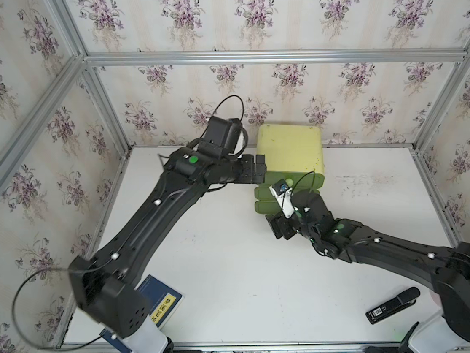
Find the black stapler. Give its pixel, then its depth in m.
(404, 300), 0.806 m
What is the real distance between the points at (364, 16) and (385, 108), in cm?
37.1
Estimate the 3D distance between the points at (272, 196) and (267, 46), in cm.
49.6
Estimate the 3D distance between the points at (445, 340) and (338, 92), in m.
0.808
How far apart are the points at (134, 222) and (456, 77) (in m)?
1.081
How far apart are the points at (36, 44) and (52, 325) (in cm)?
74.2
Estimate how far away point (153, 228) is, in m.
0.464
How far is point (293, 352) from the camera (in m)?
0.785
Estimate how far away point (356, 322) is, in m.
0.824
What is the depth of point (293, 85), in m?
1.081
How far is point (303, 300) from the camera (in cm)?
84.9
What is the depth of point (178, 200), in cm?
49.2
